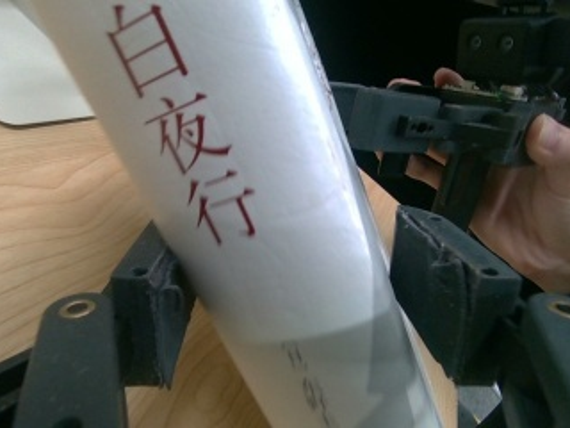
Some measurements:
Checking the point at (164, 263) against the point at (474, 43), the farther from the camera turns out to be the point at (474, 43).
Checking the point at (155, 270) against the point at (114, 175), the farther from the camera turns out to be the point at (114, 175).
Checking the point at (129, 222) against the point at (268, 111), the farther from the camera turns out to be the point at (129, 222).
The depth of the point at (389, 147) is 18.3 cm.
From the point at (129, 222) to the point at (474, 43) it is 21.9 cm.
Going straight from the point at (164, 263) to the point at (114, 175) covers 15.6 cm.
